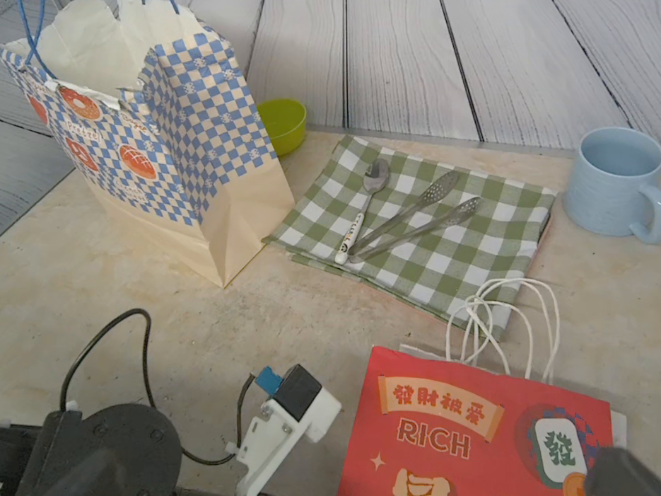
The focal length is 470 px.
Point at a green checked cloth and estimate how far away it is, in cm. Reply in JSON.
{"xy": [433, 271], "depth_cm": 52.9}
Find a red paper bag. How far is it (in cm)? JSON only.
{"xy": [471, 453], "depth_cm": 38.6}
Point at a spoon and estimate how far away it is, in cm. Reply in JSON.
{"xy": [377, 176], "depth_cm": 64.5}
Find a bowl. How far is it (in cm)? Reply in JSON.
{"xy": [282, 114], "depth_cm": 76.7}
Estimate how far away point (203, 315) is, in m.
0.556
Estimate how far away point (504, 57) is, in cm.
62.6
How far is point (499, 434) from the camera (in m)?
0.392
